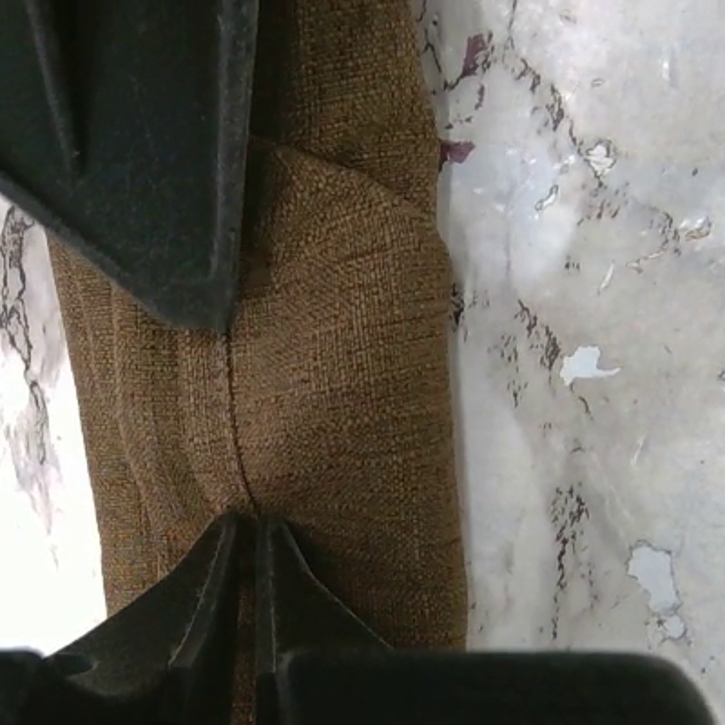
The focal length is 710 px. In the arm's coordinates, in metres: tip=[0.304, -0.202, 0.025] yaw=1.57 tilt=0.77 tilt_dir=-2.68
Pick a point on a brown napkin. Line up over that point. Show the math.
Brown napkin: at (309, 415)
Spot straight below the gripper: (271, 518)
Offset right in the picture ≈ 0.015 m
Offset up in the picture ≈ 0.027 m
Picture right, in the arm's axes = (cos(yaw), sin(yaw)) = (cos(1.57), sin(1.57)) = (0.001, 1.000)
Picture up, in the arm's axes = (-sin(yaw), cos(yaw)) = (-1.000, 0.001)
Move = offset right · picture right + offset up · picture up = 0.015 · (0.001, 1.000) + 0.027 · (-1.000, 0.001) = (-0.027, 0.015) m
Target = tip + move = (0.304, -0.202) + (-0.027, 0.015) = (0.277, -0.187) m
Distance to move = √((-0.027)² + 0.015²) = 0.031 m
Lined up before the move (within 0.02 m)? 0.031 ≥ 0.02, so no
